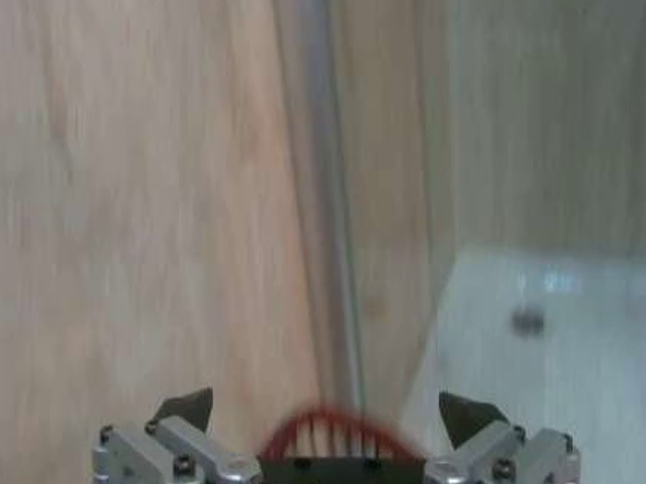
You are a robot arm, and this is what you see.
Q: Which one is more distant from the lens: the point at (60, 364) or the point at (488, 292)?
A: The point at (488, 292).
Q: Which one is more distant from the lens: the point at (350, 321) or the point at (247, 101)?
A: The point at (350, 321).
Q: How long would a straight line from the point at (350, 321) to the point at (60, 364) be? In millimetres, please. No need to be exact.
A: 305 mm.
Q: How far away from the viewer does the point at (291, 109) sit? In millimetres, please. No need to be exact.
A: 412 mm.
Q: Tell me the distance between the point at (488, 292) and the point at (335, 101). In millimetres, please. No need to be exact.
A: 199 mm.
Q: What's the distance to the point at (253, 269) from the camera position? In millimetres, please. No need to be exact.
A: 381 mm.
